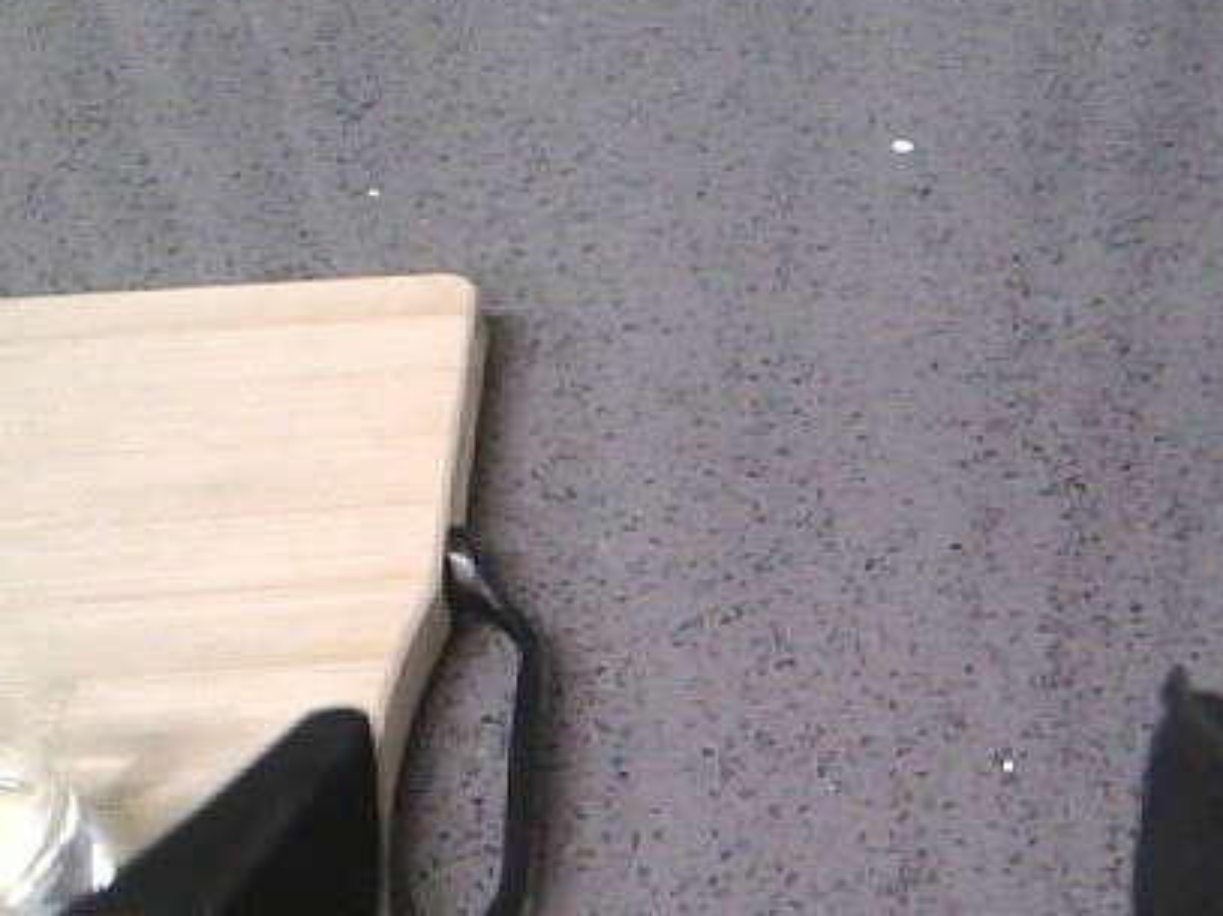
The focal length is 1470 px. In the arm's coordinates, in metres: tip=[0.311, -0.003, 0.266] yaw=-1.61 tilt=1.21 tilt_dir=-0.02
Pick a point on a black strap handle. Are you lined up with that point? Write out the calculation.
Black strap handle: pixel (524, 779)
Where the gripper would land if lowered vertically: below the picture
Gap right in the picture ≈ -0.056 m
Gap up in the picture ≈ 0.094 m
Picture right, in the arm's axes = (cos(yaw), sin(yaw)) = (cos(-1.61), sin(-1.61)) = (-0.039, -0.999)
Picture up, in the arm's axes = (-sin(yaw), cos(yaw)) = (0.999, -0.039)
Move = gap right × picture right + gap up × picture up = -0.056 × (-0.039, -0.999) + 0.094 × (0.999, -0.039) = (0.096, 0.052) m
Goal = tip + move = (0.311, -0.003) + (0.096, 0.052) = (0.407, 0.049) m
Length of the move = √(0.096² + 0.052²) = 0.109 m
Lined up (within 0.02 m)? 0.109 ≥ 0.02, so no
